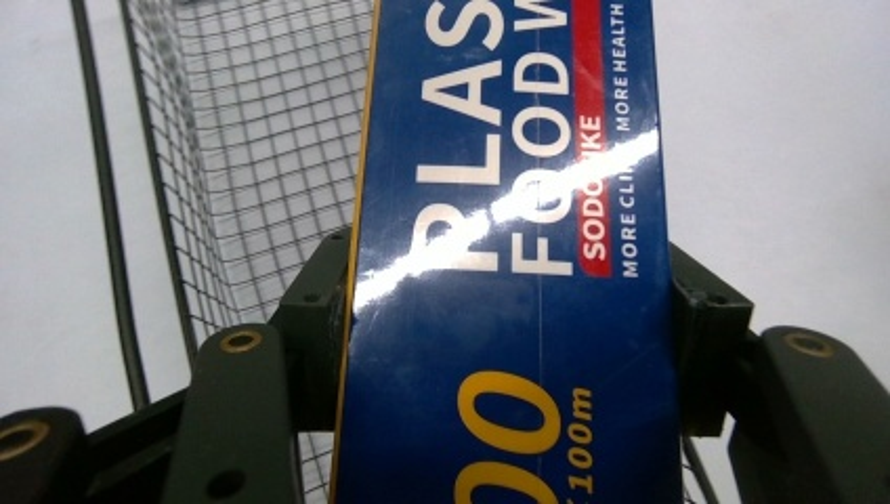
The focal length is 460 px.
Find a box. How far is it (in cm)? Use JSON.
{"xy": [509, 395], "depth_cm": 7.1}
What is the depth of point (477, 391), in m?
0.071
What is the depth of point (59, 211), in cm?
24.9
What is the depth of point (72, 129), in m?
0.262
